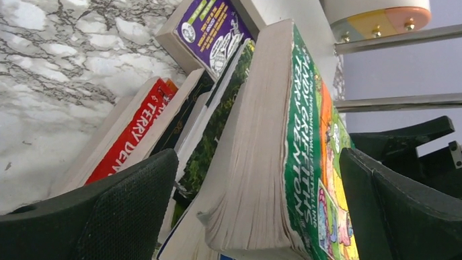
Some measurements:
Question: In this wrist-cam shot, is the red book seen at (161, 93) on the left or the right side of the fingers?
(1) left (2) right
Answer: 1

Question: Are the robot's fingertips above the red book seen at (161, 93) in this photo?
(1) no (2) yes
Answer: 1

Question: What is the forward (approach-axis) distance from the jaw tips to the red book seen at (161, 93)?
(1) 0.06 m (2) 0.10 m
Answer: 2

